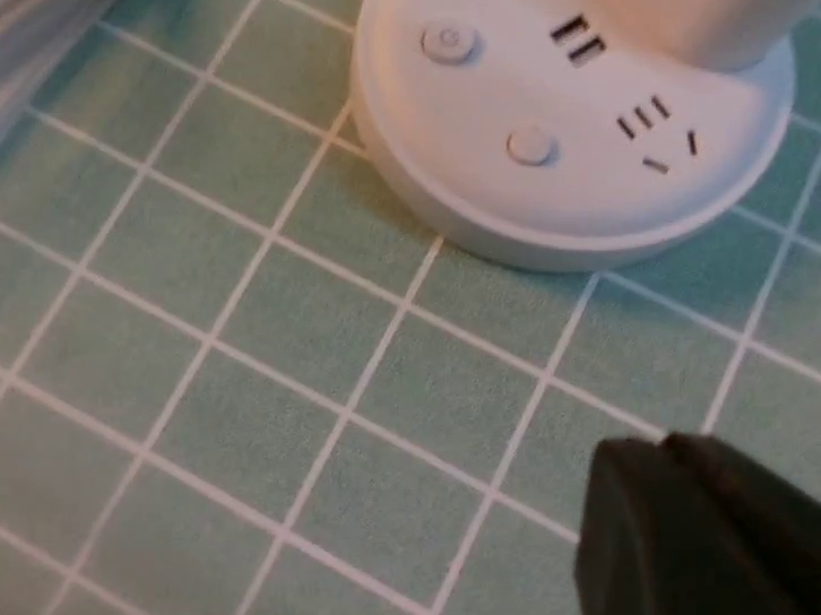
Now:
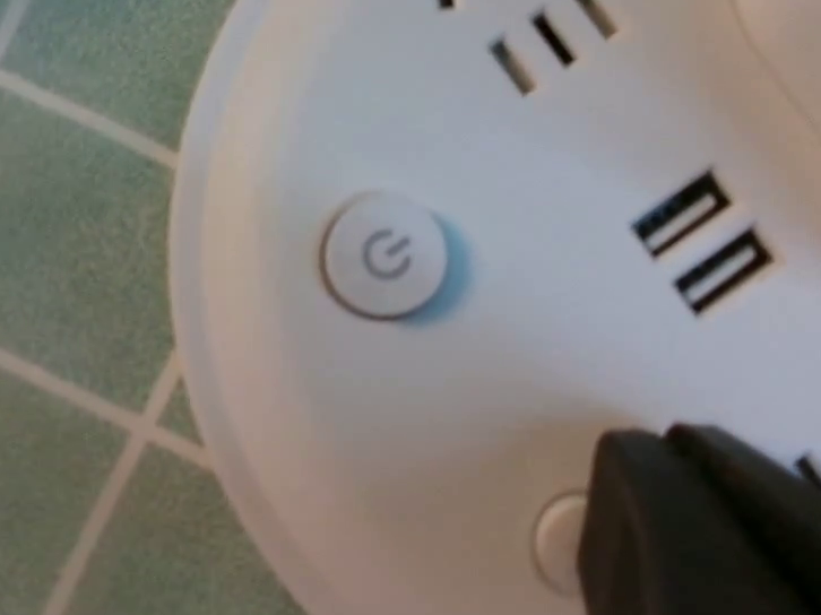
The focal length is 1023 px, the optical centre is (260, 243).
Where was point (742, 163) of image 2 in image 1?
[593, 11]
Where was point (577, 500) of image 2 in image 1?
[524, 130]
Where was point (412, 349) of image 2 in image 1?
[459, 71]
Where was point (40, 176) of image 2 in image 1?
[287, 33]
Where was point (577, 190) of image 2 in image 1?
[526, 17]
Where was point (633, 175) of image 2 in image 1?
[549, 14]
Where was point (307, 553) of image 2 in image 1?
[414, 149]
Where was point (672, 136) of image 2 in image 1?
[564, 0]
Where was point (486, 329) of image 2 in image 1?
[489, 65]
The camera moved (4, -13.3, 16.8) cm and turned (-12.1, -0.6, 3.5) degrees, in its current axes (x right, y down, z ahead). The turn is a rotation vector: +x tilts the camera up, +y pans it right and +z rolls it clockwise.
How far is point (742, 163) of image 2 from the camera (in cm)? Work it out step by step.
Same point in image 1: (593, 11)
Lens distortion: small
Without the rotation = (593, 11) rotated by (12.1, 0.6, -3.5) degrees = (608, -255)
Disparity in y = -255 - 163 = -418 px
Pixels from centre = -255 - 243 = -498 px
Depth = (focal length * move down - pixels from centre * move ahead) / disparity = (1023 * (-13.3) - (-498) * 16.8) / (-418) = (-13605.9 - (-8366.4)) / (-418) = -5239.5 / (-418) = 12.5 cm
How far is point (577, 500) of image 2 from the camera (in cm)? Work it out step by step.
Same point in image 1: (524, 130)
Lens distortion: small
Without the rotation = (524, 130) rotated by (12.1, 0.6, -3.5) degrees = (534, -115)
Disparity in y = -115 - 500 = -615 px
Pixels from centre = -115 - 243 = -358 px
Depth = (focal length * move down - pixels from centre * move ahead) / disparity = (1023 * (-13.3) - (-358) * 16.8) / (-615) = (-13605.9 - (-6014.4)) / (-615) = -7591.5 / (-615) = 12.3 cm
